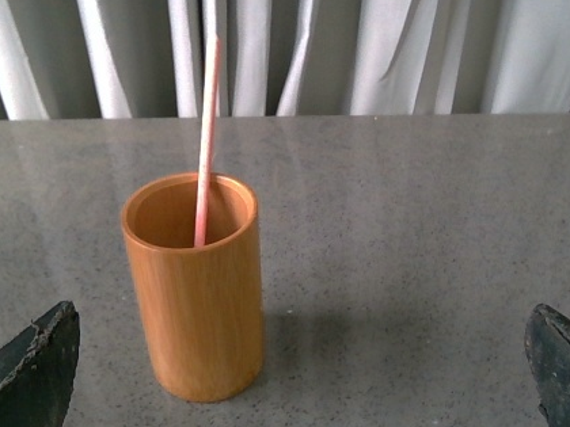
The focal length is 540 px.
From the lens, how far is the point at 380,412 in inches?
14.01

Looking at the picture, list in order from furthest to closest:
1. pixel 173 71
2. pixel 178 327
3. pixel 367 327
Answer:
1. pixel 173 71
2. pixel 367 327
3. pixel 178 327

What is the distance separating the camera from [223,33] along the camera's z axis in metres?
0.641

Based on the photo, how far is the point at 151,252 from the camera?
0.287 m

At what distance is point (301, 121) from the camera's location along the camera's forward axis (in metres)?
0.699

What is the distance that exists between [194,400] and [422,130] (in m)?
0.455

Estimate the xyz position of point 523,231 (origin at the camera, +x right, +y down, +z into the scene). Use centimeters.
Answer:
(22.1, 1.6, 51.3)

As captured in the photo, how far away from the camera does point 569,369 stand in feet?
0.297

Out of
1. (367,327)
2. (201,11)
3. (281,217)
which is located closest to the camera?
(367,327)

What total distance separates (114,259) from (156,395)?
0.153 m

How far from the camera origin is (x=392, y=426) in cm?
34.8

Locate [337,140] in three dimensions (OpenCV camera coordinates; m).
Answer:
(0.063, -0.089, 0.658)

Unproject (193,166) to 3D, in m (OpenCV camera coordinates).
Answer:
(-0.104, -0.054, 0.607)

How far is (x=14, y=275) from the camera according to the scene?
0.457 m

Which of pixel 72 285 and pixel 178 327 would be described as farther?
pixel 72 285

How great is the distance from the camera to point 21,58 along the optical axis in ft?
2.124

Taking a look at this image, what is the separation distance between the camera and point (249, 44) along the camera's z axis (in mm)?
645

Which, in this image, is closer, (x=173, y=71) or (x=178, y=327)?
(x=178, y=327)

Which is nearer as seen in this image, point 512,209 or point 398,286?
point 398,286

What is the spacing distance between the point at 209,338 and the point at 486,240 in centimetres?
29.3

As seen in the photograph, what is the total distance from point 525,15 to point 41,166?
1.949 feet

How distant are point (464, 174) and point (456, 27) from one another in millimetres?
187

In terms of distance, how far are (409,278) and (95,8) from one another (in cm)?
46.3
